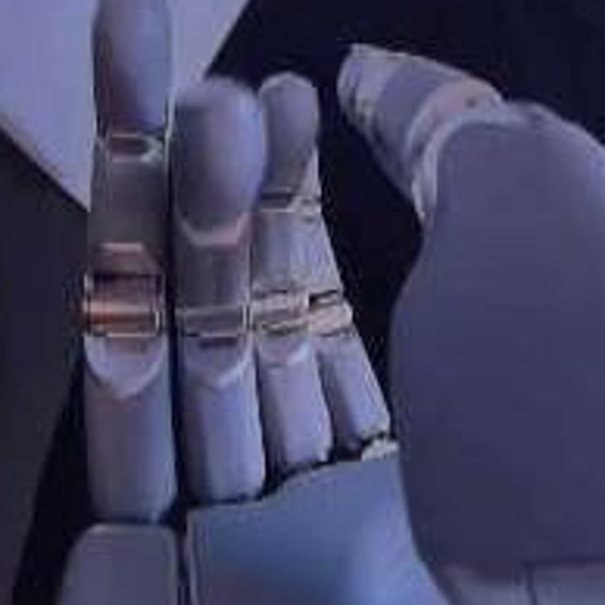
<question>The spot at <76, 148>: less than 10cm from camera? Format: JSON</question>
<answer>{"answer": false}</answer>
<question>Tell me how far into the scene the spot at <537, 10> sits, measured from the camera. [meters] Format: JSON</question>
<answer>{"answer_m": 0.746}</answer>
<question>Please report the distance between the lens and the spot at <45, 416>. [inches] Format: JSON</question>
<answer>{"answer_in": 11.3}</answer>
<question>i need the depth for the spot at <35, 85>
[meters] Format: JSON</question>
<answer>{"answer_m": 0.146}</answer>
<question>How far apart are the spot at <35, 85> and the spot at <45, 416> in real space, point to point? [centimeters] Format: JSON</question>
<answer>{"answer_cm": 21.1}</answer>
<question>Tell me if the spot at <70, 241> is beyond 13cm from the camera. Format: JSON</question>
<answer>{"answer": true}</answer>
